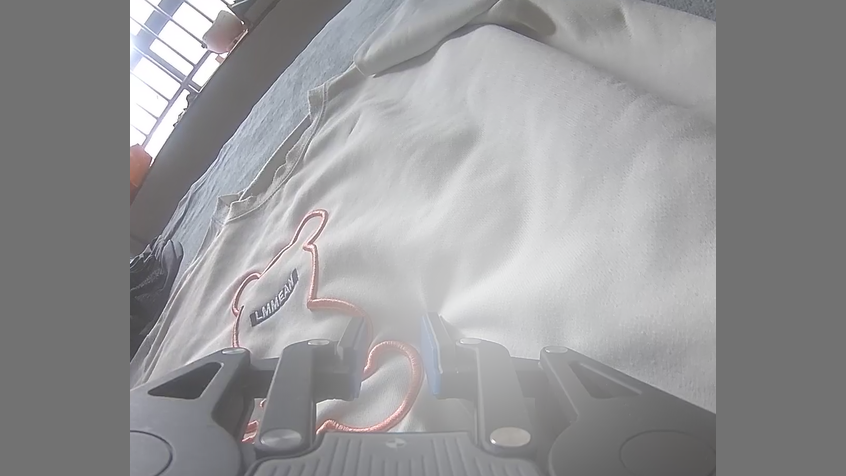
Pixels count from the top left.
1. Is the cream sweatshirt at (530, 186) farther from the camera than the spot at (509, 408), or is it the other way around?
The cream sweatshirt at (530, 186).
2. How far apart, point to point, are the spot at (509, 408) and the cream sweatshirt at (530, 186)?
90 millimeters.
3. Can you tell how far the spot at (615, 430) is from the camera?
56 millimeters.
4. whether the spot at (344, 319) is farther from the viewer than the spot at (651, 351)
Yes.
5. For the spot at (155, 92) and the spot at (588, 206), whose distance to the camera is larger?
The spot at (155, 92).
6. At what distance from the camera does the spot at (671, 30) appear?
111 millimeters.
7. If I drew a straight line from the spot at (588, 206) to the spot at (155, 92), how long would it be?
2366 millimeters.
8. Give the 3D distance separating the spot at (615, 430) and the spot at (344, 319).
136 millimeters.
